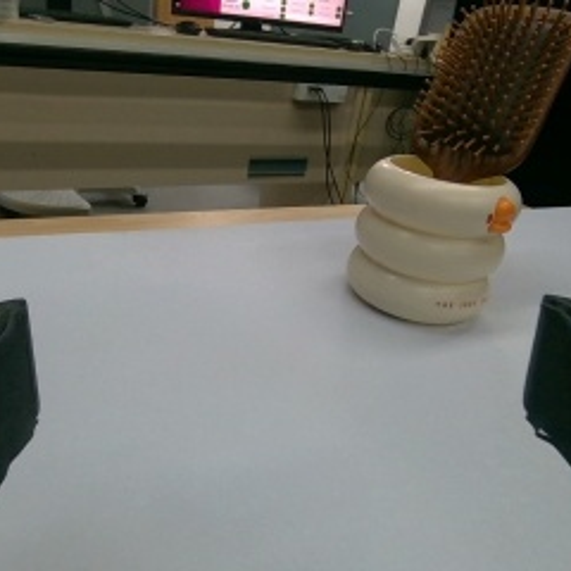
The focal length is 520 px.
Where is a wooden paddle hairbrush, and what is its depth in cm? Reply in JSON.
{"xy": [510, 44], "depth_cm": 33.5}
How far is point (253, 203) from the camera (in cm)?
171.8
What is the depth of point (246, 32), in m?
1.70
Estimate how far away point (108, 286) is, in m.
0.36
